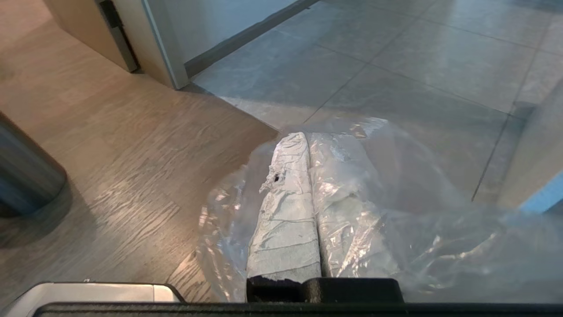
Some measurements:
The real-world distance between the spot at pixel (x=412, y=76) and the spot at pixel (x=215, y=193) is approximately 1.0 m.
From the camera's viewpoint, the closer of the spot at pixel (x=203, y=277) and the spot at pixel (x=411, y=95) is the spot at pixel (x=203, y=277).
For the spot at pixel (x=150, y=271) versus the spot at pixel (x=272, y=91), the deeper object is the spot at pixel (x=272, y=91).
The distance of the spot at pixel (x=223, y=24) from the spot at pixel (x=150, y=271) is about 1.1 m.
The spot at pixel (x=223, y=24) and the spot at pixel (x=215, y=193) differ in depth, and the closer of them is the spot at pixel (x=215, y=193).
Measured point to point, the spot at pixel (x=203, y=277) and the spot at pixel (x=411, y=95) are 1.1 m apart.
